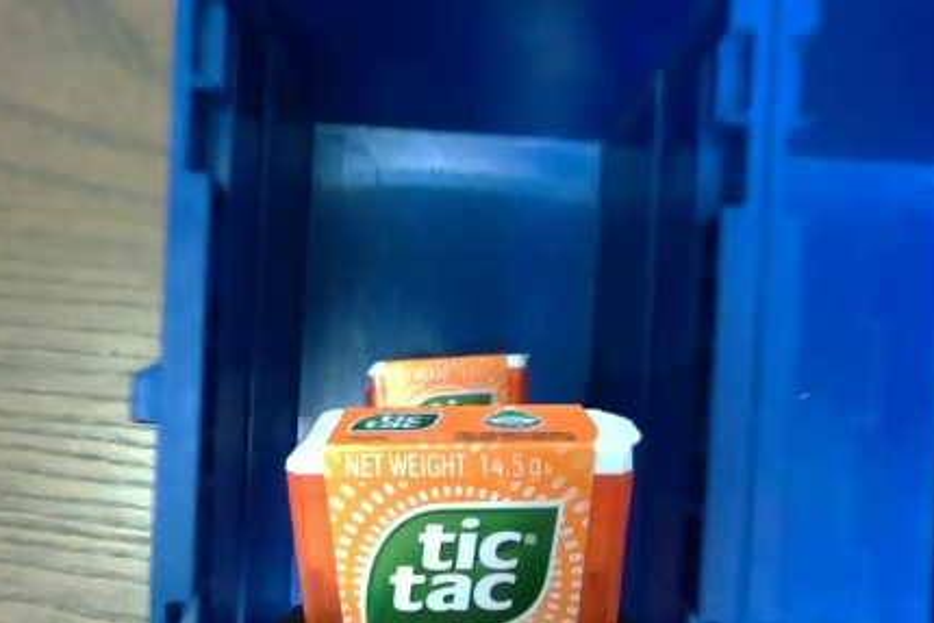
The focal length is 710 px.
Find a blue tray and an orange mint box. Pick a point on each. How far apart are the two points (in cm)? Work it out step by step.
Blue tray: at (783, 207), depth ~ 11.3 cm
Orange mint box: at (459, 500), depth ~ 7.4 cm
Offset in the image plane ~ 6.7 cm
Depth offset = 11.3 - 7.4 = 3.9 cm
Distance = sqrt(offset in the image plane**2 + depth offset**2) = sqrt(6.7**2 + 3.9**2) = 7.8 cm
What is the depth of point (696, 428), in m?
0.122
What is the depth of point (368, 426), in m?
0.078
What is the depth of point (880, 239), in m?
0.194
